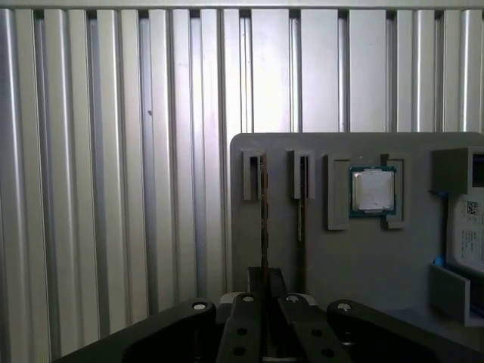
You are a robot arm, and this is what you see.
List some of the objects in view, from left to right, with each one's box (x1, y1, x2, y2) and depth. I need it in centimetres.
1. gray plastic holder board: [231, 133, 484, 345], 23.8 cm
2. gray plastic holder board: [429, 265, 484, 327], 22.0 cm

